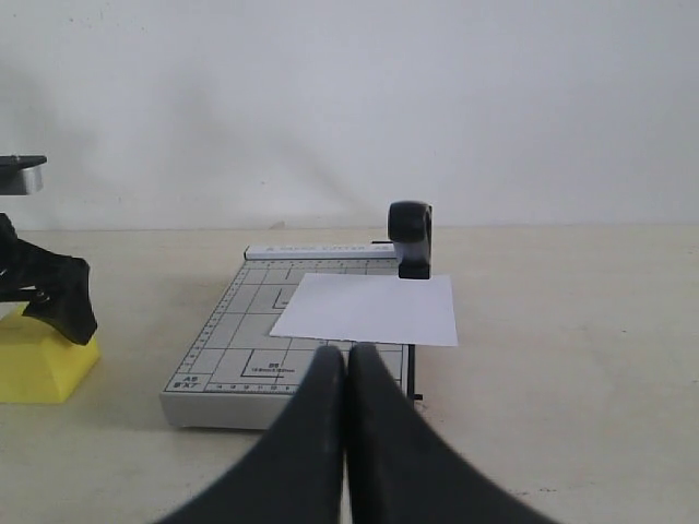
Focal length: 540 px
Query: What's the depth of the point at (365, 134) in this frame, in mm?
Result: 652mm
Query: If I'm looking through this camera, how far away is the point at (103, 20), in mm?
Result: 636mm
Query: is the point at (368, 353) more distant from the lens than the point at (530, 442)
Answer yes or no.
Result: no
